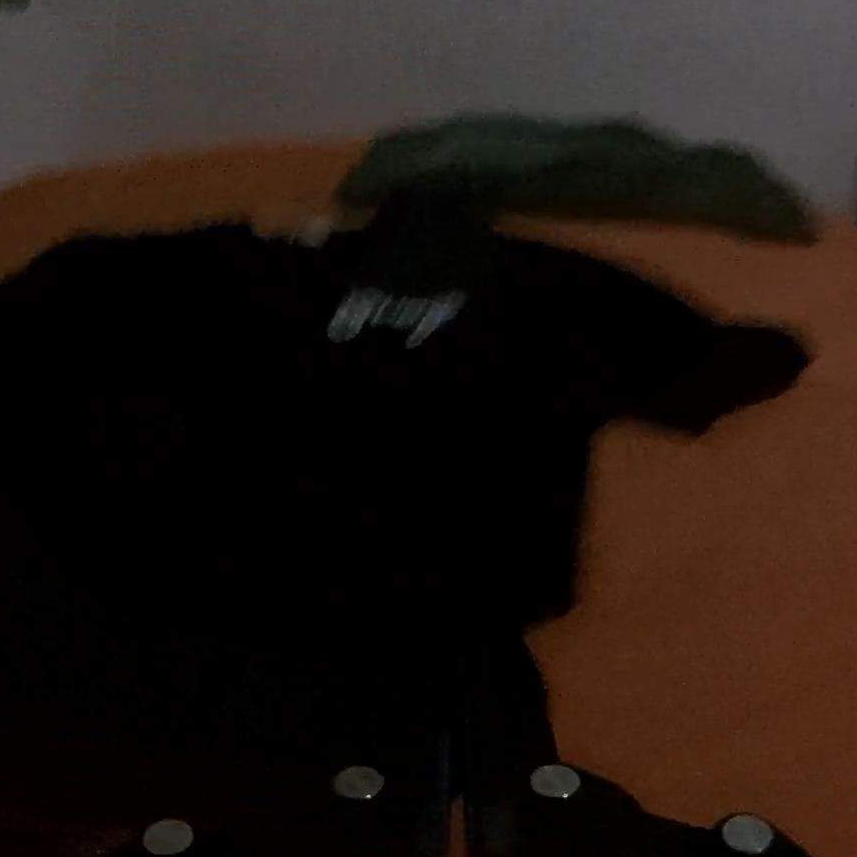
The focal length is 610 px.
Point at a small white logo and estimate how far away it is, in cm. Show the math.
Location: (366, 307)
Endpoints: (333, 315), (449, 321)
Apparent size = √((449 − 333)² + (321 − 315)²) = 116 px
Real size ≈ 7.5 cm
Depth = focal length × real size / apparent size = 610 × 7.5 / 116 = 39.4 cm
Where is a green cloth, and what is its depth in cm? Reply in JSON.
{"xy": [504, 162], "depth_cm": 58.8}
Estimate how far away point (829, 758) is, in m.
0.168
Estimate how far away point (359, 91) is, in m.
0.770
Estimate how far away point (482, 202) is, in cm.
56.5
